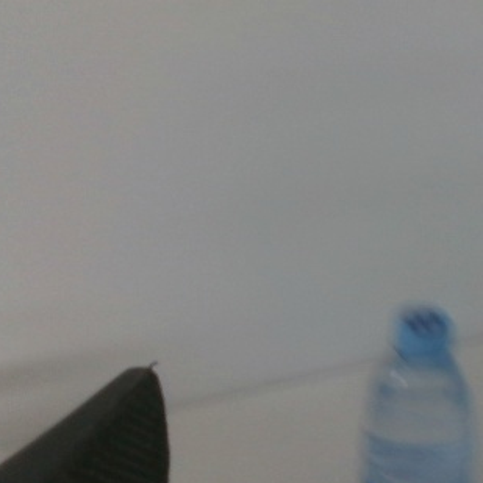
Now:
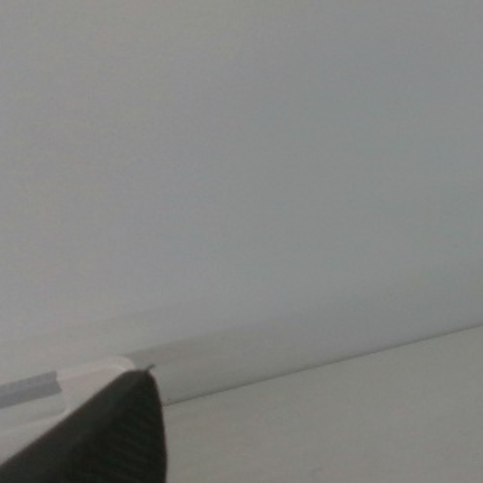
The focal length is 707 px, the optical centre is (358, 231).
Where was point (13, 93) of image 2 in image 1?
out of view
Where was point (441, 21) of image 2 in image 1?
out of view
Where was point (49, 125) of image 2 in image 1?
out of view
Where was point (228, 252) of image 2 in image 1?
[145, 261]
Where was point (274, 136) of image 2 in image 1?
[203, 115]
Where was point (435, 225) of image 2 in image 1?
[398, 242]
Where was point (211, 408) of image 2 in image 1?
hidden
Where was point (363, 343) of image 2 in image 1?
[310, 387]
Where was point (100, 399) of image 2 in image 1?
on the gripper
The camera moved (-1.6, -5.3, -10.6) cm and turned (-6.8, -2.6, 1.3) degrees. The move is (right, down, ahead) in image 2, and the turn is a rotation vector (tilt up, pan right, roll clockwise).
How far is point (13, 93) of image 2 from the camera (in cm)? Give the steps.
In image 1: out of view, so can't triangulate
Depth by eye ≈ 48.8 cm
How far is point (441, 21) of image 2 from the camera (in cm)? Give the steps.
In image 1: out of view, so can't triangulate
Depth by eye ≈ 53.9 cm
